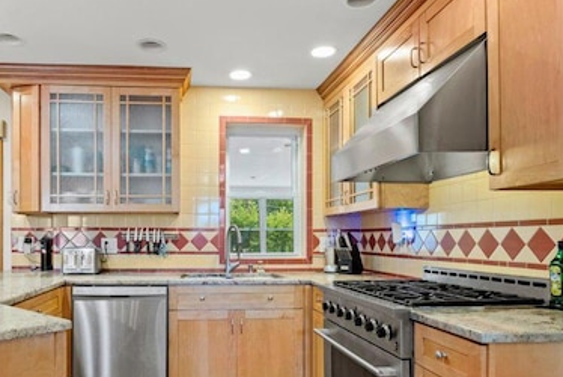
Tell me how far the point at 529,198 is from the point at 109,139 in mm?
2673

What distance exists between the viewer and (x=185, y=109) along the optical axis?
3.75m

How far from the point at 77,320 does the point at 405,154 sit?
88.6 inches

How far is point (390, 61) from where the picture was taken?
107 inches

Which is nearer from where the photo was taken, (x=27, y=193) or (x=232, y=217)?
(x=27, y=193)

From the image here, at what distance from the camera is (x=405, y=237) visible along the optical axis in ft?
10.1

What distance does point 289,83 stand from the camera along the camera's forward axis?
3.78 metres

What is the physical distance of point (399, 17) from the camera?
2.59m

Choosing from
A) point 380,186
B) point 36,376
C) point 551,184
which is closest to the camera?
point 36,376

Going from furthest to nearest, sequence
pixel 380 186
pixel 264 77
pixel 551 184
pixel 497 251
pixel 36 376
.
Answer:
1. pixel 264 77
2. pixel 380 186
3. pixel 497 251
4. pixel 551 184
5. pixel 36 376

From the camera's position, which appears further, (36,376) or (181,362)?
(181,362)

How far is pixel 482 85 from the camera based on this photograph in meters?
1.95

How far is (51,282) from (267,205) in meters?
1.88

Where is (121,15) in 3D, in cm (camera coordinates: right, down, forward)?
(-89, -94, 255)

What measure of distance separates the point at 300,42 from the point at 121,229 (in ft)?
6.40

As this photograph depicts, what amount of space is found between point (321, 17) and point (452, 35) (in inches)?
31.5

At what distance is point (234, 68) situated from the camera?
11.2ft

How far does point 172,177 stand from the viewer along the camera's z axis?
345 cm

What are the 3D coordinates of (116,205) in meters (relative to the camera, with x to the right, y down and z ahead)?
(-1.23, 0.13, 3.35)

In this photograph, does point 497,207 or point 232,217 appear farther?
point 232,217

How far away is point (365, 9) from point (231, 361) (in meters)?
2.26

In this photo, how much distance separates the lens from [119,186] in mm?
3376

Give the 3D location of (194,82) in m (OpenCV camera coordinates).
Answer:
(-0.69, -0.82, 3.66)
